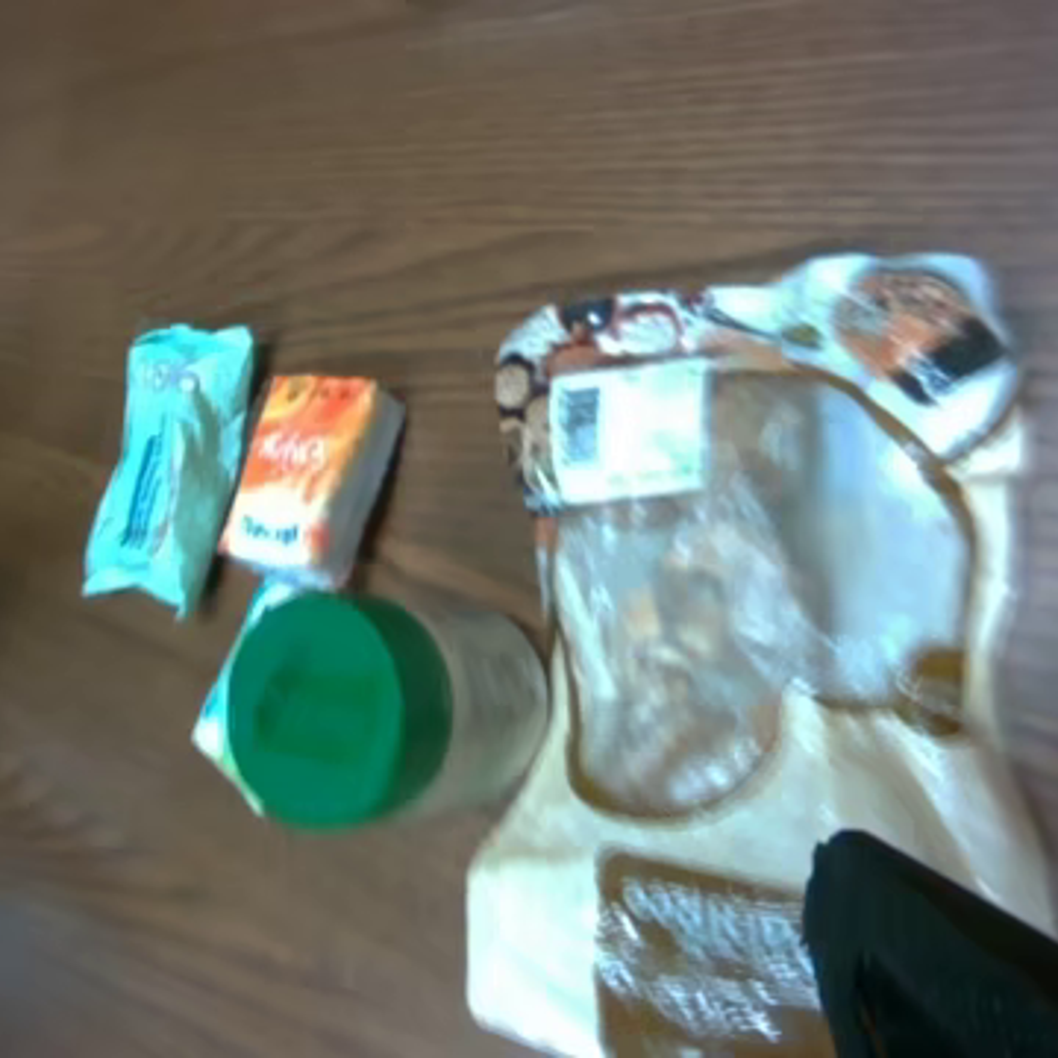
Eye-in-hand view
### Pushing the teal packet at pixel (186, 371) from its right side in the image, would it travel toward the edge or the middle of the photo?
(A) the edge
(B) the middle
(A)

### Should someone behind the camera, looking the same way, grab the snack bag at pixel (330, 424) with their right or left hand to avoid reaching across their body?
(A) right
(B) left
(B)

